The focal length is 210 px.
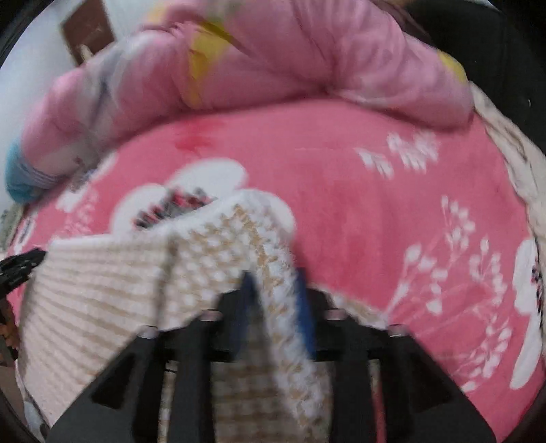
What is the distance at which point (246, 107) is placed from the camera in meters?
0.337

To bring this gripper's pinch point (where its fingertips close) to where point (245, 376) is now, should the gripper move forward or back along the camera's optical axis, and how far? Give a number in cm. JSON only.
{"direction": "back", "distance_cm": 2.8}

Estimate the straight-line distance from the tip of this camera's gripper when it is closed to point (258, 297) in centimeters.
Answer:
1.4

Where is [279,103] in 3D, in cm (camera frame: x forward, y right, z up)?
(33.0, 1.8, 22.0)

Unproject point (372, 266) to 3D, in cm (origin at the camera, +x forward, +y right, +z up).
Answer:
(14.6, 7.8, -3.1)

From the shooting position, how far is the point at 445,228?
14.8 cm

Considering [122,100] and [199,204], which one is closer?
[199,204]

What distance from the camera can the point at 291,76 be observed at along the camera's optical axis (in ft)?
1.000

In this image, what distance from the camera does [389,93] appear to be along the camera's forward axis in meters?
0.234

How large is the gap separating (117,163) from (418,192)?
1.612ft

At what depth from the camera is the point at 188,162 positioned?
0.267 metres

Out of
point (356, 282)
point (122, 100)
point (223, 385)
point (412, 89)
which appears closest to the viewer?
point (223, 385)

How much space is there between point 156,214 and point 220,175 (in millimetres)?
89

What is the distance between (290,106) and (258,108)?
56 millimetres

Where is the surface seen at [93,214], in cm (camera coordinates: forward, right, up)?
(25.4, -28.8, 2.0)

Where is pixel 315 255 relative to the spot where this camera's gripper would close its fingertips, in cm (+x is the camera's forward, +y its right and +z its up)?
(3.4, 3.5, 1.3)

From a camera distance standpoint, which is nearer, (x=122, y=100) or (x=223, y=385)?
(x=223, y=385)

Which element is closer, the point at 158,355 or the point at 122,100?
the point at 158,355

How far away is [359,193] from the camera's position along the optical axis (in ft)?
0.612

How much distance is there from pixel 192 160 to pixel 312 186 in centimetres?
17.0

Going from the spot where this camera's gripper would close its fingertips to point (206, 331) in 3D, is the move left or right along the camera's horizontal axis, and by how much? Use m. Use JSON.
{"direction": "left", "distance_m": 0.025}

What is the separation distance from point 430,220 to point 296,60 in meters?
0.318

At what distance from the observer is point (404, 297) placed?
0.124m

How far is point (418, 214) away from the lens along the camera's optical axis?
162mm

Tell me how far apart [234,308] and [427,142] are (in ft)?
1.021

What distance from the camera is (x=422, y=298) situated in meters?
0.120

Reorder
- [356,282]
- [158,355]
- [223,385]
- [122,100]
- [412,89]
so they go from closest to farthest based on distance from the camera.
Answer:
[158,355] → [223,385] → [356,282] → [412,89] → [122,100]
